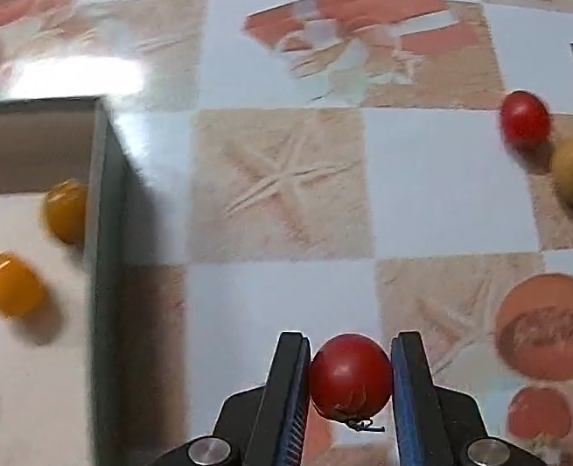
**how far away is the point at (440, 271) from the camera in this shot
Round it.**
19cm.

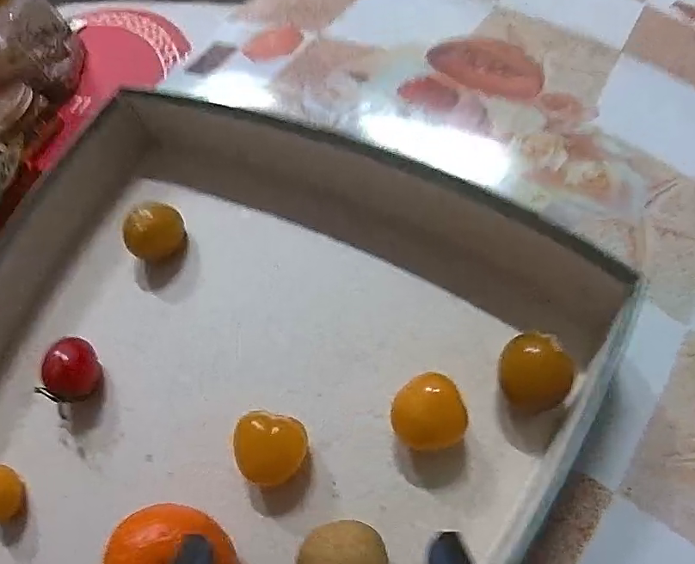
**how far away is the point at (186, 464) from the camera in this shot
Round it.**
16cm.

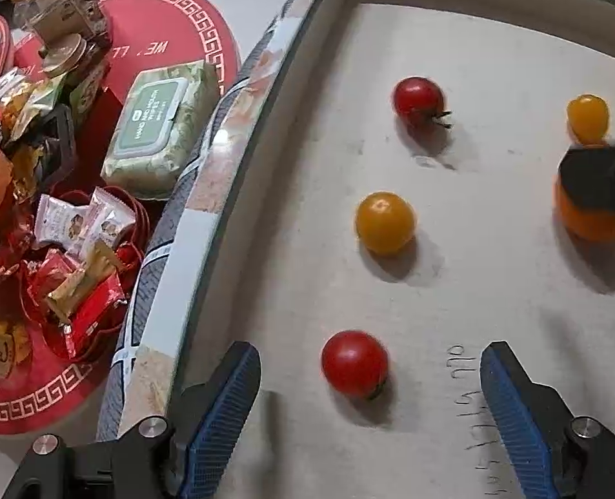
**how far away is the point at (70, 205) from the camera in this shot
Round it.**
35cm.

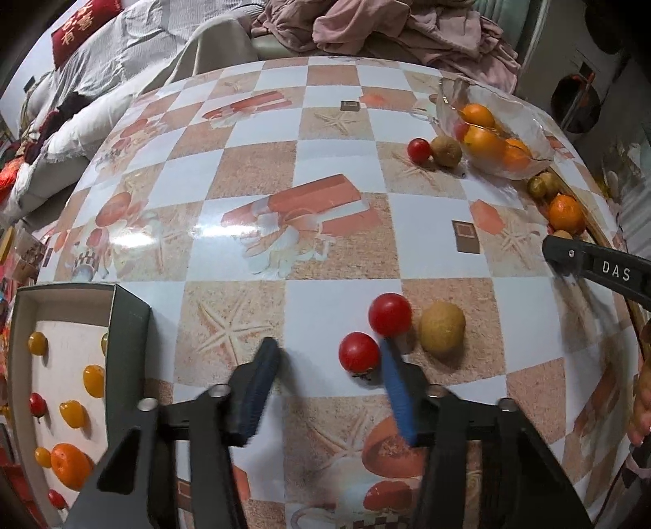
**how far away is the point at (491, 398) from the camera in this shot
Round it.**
11cm.

